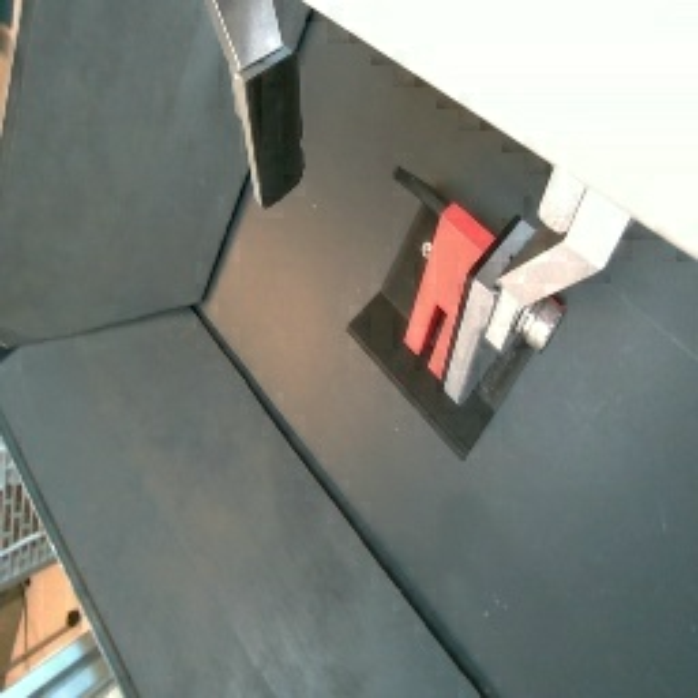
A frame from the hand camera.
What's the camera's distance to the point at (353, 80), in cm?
The depth is 37 cm.

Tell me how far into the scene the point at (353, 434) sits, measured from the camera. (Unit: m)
Depth: 0.40 m.

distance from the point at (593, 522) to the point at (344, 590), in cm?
Roughly 20 cm in a straight line.

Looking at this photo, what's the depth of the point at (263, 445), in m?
0.42 m or so.

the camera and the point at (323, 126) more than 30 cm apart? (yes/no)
yes

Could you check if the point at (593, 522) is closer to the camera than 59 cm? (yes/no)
yes

